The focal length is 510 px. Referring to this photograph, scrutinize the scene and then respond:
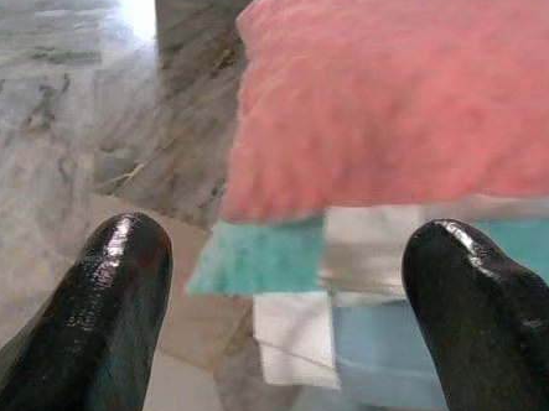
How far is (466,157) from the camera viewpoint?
244 mm

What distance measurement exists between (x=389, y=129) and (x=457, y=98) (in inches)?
1.51

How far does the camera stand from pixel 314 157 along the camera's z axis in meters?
0.250

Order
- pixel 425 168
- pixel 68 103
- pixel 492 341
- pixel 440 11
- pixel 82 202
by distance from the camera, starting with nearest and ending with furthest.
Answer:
pixel 492 341
pixel 425 168
pixel 440 11
pixel 82 202
pixel 68 103

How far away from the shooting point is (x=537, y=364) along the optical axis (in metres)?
0.062

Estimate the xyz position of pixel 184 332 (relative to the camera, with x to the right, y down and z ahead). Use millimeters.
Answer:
(-123, 173, 684)

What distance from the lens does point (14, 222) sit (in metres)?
0.831

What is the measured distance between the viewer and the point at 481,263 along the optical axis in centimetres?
8.1

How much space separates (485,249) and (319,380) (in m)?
0.262

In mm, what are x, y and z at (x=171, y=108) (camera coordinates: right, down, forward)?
(-226, -215, 1102)

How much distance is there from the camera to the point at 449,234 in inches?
3.64

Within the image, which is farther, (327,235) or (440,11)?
(440,11)

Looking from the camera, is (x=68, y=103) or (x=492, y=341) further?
(x=68, y=103)

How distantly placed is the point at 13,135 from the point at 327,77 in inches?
36.19

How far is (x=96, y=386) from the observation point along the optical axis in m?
0.059

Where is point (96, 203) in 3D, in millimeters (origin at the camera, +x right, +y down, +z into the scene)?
(-311, -4, 869)

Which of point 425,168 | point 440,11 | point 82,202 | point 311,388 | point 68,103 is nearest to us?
point 425,168

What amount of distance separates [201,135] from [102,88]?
12.23 inches

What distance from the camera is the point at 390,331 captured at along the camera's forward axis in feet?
1.053

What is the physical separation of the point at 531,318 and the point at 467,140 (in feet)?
0.636

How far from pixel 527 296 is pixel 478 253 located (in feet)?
0.044

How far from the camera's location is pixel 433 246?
94 mm

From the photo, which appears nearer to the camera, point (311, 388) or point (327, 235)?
point (327, 235)
